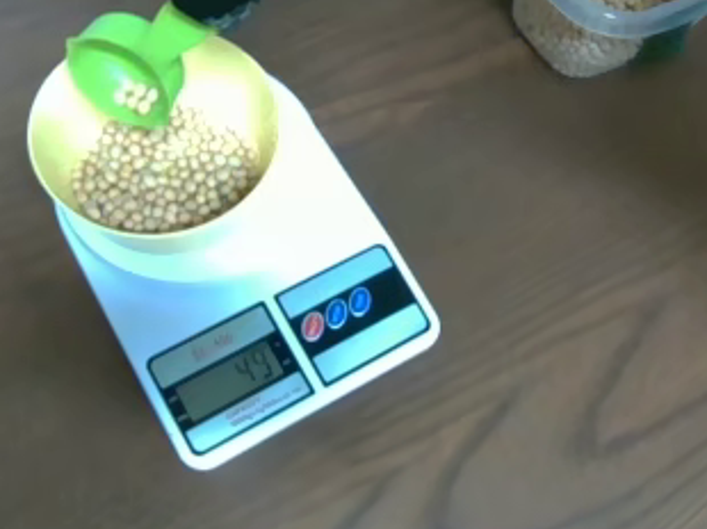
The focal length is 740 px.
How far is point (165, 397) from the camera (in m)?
0.362
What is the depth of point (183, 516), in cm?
36.1
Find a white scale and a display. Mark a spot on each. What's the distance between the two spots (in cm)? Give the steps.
White scale: at (267, 320), depth ≈ 38.1 cm
Display: at (247, 372), depth ≈ 37.3 cm
Difference in the image plane ≈ 2.8 cm
Depth difference = 38.1 − 37.3 = 0.8 cm
Total distance = √(difference in the image plane² + depth difference²) = √(2.8² + 0.8²) = 2.9 cm
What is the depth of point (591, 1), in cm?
41.7
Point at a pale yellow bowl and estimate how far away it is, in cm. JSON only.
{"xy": [226, 85], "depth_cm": 38.2}
